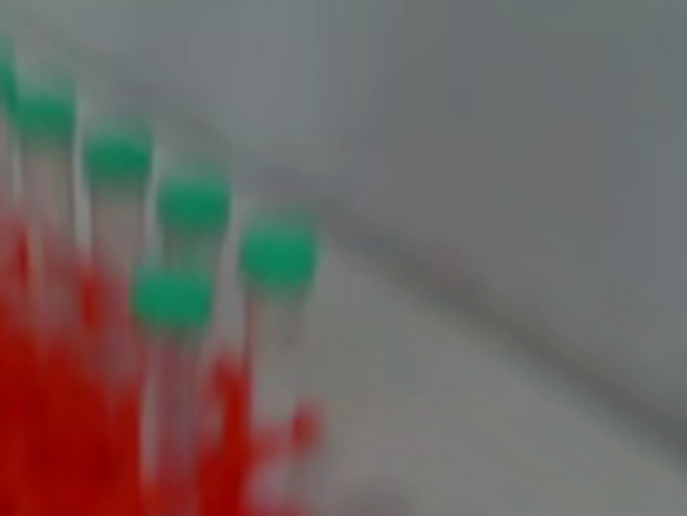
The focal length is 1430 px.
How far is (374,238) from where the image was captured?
63.9 cm

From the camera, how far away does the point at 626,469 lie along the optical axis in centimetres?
51.8

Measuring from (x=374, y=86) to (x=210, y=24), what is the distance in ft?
0.335

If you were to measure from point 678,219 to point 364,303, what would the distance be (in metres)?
0.135

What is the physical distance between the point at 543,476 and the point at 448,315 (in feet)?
0.351

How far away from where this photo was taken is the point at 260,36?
2.152 ft

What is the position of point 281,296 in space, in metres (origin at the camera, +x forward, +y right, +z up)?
(0.395, -0.017, -0.010)

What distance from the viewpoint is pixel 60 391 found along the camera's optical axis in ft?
1.616

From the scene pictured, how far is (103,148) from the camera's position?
0.432 m

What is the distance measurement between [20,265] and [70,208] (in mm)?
40

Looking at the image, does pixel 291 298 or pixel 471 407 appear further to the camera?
pixel 471 407

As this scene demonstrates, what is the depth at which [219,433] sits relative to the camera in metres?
0.426

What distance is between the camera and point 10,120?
47.2 centimetres

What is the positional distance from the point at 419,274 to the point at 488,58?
103mm

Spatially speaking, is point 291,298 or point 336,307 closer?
point 291,298

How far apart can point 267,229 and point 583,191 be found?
0.194m

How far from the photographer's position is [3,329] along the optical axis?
1.696 ft

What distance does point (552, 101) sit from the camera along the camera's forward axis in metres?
0.554

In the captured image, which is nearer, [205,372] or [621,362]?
[205,372]

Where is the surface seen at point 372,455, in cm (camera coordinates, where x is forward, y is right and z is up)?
(50.6, 1.0, -7.0)

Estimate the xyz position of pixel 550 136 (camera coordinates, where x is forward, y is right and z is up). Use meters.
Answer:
(0.559, 0.079, 0.046)
